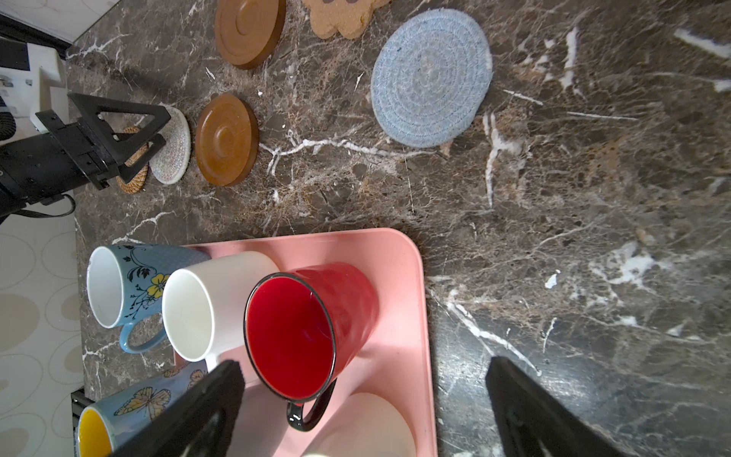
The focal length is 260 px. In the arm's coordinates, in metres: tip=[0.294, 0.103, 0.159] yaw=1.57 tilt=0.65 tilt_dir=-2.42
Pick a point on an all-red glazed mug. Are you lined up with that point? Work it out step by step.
All-red glazed mug: at (312, 316)
Spot straight below the gripper: (437, 287)
Gap right in the image ≈ -0.119 m
Gap up in the image ≈ -0.034 m
Image right, in the arm's axes = (cos(yaw), sin(yaw)) = (cos(1.57), sin(1.57)) = (0.001, 1.000)
Image up, in the arm's axes = (-sin(yaw), cos(yaw)) = (-1.000, 0.001)
Move = gap right × image right + gap up × image up = -0.119 × (0.001, 1.000) + (-0.034) × (-1.000, 0.001) = (0.034, -0.119) m
New position = tip + move = (0.294, 0.103) + (0.034, -0.119) = (0.328, -0.016) m
Distance to move = √(0.034² + (-0.119)²) = 0.124 m
Lined up (within 0.02 m)? 0.124 ≥ 0.02, so no
